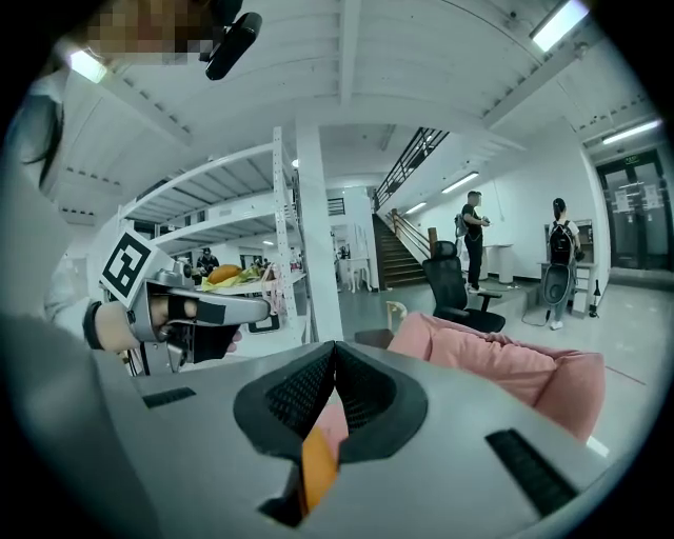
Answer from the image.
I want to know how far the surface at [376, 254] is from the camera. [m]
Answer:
approximately 3.32 metres
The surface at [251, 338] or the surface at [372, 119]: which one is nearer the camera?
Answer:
the surface at [251, 338]
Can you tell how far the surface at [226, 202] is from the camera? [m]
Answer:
approximately 1.39 metres
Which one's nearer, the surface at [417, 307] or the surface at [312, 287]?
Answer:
the surface at [312, 287]
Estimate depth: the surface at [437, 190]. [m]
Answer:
approximately 3.91 metres
